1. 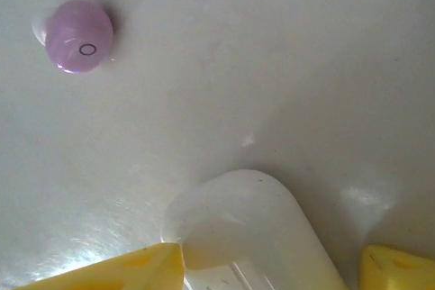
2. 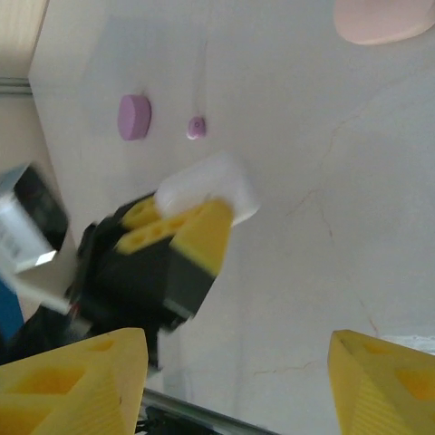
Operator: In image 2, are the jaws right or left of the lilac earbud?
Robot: right
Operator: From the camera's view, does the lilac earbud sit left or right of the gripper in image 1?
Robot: left
